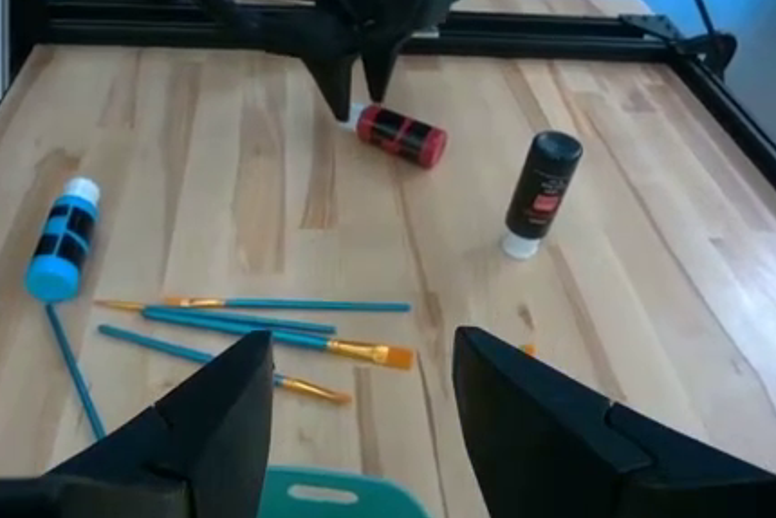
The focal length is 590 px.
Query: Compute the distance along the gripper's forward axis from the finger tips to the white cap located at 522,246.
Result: Roughly 32.8 cm.
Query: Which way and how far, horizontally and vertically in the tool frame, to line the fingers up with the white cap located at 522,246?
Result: Right: 14.3 cm and down: 9.2 cm.
